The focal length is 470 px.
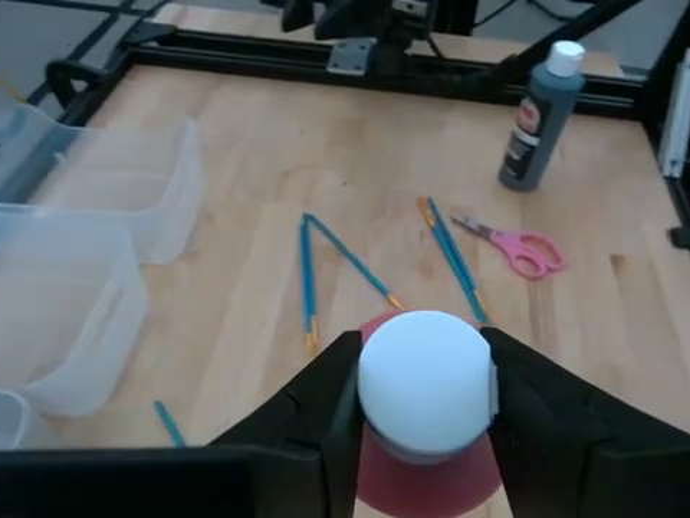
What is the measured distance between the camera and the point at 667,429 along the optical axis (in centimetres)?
5.8

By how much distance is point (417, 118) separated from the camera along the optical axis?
0.617 meters

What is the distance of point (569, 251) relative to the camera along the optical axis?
1.584ft

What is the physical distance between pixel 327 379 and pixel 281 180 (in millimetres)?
482

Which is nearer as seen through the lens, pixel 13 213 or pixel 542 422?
pixel 542 422

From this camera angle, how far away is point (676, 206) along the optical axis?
0.526m

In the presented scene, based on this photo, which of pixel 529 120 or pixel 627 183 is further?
pixel 627 183

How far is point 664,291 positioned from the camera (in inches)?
17.79

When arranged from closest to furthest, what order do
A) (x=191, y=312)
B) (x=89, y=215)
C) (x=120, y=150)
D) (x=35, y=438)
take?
(x=35, y=438) < (x=89, y=215) < (x=191, y=312) < (x=120, y=150)

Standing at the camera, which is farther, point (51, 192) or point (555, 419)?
point (51, 192)

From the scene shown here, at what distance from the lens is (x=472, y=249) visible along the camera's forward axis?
48.3 centimetres

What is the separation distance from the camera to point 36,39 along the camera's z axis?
7.784ft

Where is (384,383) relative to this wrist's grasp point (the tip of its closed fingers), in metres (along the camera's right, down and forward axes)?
(-0.010, 0.003, -0.024)

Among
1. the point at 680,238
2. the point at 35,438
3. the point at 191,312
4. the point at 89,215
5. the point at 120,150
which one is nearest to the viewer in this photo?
the point at 35,438

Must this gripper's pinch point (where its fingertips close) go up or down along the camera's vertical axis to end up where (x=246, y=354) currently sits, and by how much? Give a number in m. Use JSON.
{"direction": "down", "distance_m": 0.063}

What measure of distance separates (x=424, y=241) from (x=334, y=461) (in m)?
0.434

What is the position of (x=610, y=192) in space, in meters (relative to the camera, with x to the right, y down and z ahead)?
(0.319, -0.080, 0.539)

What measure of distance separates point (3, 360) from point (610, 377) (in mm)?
524

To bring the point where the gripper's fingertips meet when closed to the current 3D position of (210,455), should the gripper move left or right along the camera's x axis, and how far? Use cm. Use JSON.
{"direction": "left", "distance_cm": 2.7}

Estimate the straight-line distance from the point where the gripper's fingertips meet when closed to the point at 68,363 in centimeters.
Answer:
29.9

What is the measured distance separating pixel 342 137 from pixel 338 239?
167 millimetres

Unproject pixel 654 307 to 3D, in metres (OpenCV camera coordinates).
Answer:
(0.307, 0.048, 0.440)

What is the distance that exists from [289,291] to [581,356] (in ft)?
0.908

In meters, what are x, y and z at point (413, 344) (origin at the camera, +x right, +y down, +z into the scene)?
(0.013, 0.016, 0.088)

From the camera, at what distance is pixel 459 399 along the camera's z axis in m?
0.083

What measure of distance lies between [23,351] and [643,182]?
26.81 inches

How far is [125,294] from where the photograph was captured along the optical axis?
392mm
